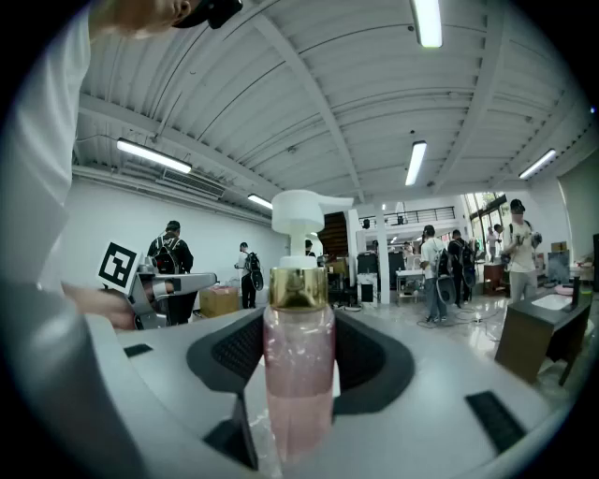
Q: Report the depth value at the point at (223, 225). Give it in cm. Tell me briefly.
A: The point at (223, 225) has a depth from the camera of 350.1 centimeters.
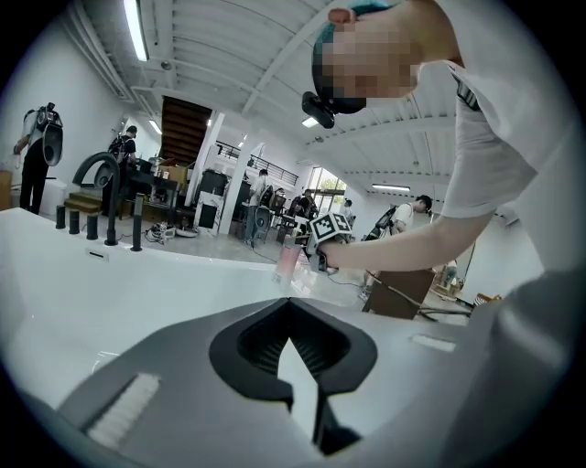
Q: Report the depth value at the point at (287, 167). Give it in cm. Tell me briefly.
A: The point at (287, 167) has a depth from the camera of 546.5 centimeters.
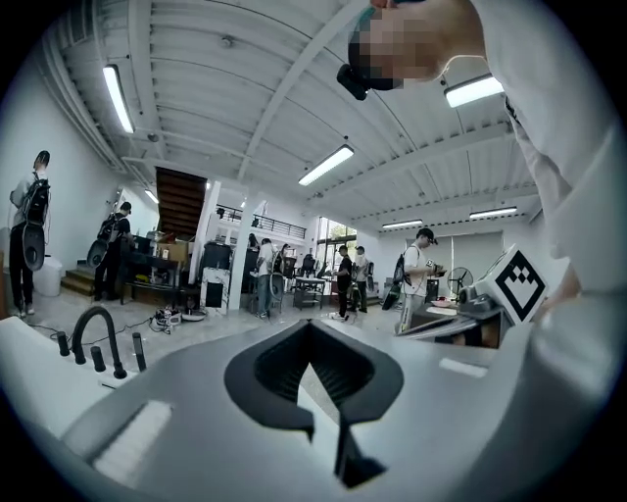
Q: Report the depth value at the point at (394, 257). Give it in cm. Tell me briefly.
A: The point at (394, 257) has a depth from the camera of 497.0 centimeters.
